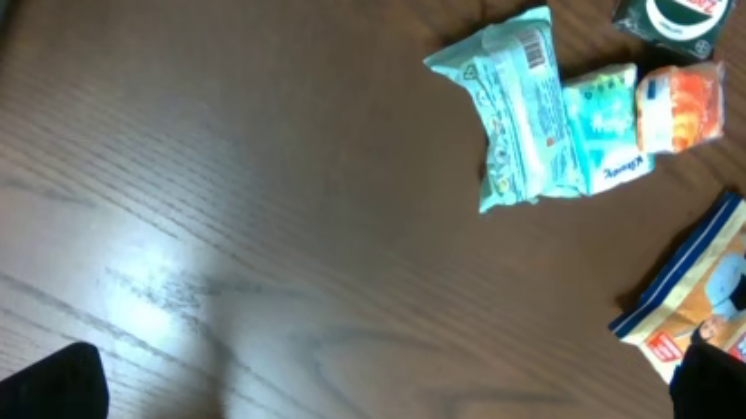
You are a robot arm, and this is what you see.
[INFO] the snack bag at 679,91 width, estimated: 2.2 inches
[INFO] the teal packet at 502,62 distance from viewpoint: 13.7 inches
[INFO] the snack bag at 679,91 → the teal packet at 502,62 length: 4.3 inches
